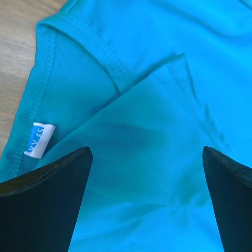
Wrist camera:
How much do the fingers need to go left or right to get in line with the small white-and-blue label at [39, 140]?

Left: 3.1 in

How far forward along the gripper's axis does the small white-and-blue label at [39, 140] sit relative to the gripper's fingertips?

0.3 in

